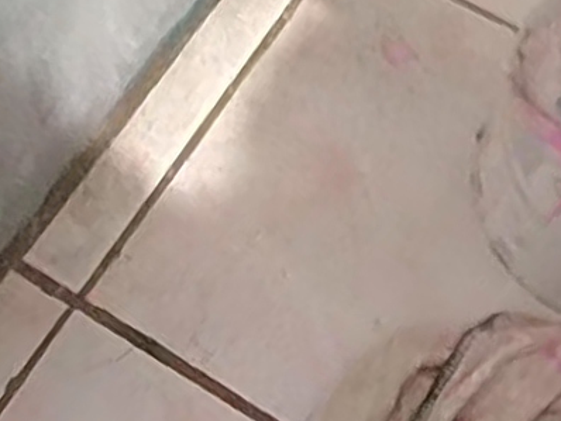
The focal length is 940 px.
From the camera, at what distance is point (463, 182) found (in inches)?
21.69

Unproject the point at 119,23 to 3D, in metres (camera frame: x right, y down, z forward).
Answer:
(-0.088, -0.102, 0.511)

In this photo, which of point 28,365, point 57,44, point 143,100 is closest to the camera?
point 57,44

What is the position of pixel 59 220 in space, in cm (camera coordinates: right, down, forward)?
(-12.7, 0.6, 53.4)

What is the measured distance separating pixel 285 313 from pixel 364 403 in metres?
0.07

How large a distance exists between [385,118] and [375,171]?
1.44 inches

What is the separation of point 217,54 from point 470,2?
0.16 m

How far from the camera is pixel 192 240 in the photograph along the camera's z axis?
1.767ft

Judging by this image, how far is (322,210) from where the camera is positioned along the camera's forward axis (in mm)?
548

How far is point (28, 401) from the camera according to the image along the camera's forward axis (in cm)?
49.4

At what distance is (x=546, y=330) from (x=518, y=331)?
17 mm

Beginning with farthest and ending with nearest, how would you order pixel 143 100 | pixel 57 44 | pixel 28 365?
1. pixel 143 100
2. pixel 28 365
3. pixel 57 44

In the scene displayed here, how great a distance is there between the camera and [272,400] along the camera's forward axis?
49.7cm

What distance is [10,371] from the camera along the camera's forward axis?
0.50 m

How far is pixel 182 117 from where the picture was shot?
1.869 ft

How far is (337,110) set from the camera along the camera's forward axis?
574 millimetres

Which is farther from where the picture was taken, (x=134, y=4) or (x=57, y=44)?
(x=134, y=4)

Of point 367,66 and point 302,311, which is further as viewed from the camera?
point 367,66

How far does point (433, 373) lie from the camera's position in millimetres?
484

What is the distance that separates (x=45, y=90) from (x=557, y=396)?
303mm

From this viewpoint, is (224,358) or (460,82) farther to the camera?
(460,82)

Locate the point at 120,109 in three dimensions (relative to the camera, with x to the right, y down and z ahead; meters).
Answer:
(-0.095, -0.060, 0.557)

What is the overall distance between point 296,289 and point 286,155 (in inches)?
3.29
